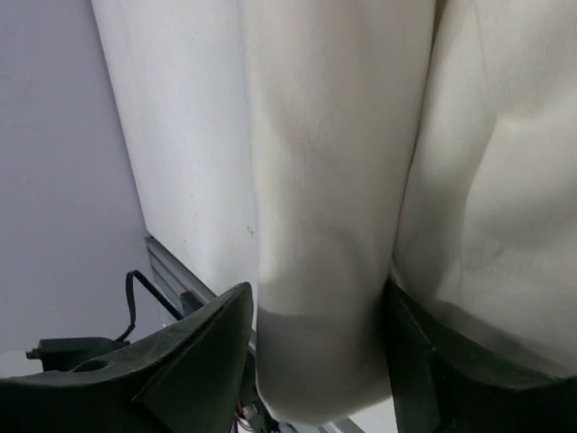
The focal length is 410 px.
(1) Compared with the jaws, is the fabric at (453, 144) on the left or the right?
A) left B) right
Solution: B)
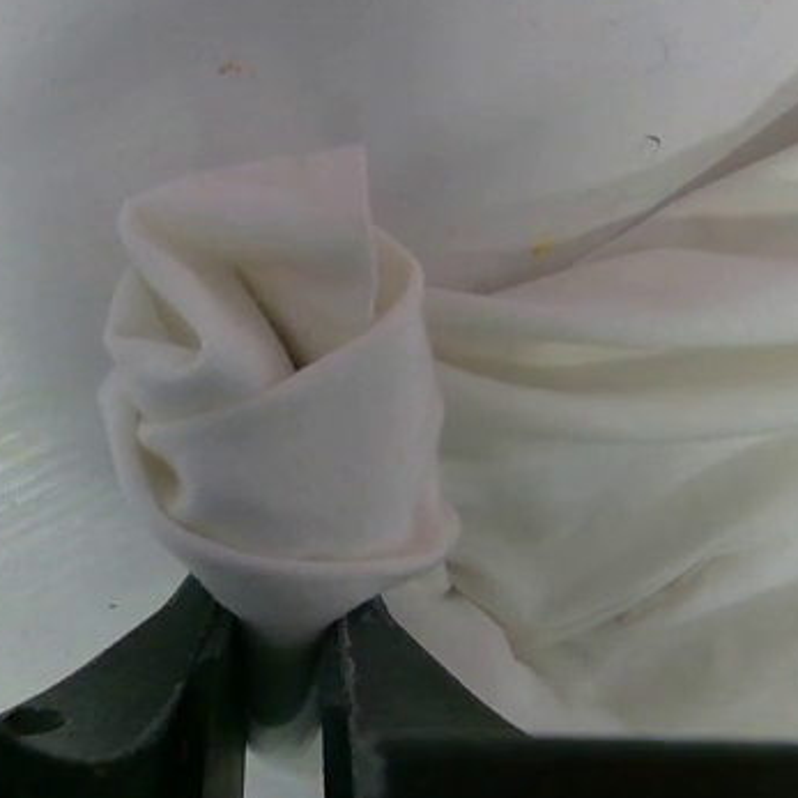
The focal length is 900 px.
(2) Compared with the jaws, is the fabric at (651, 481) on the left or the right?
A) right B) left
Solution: A)
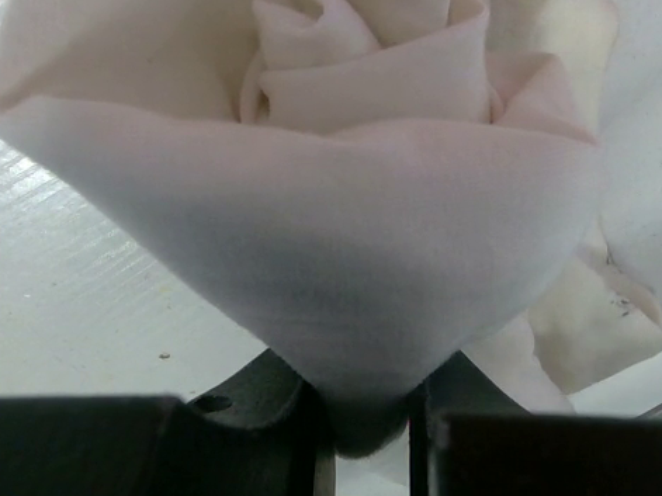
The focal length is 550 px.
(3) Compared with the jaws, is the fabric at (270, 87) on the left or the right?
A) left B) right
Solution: A)
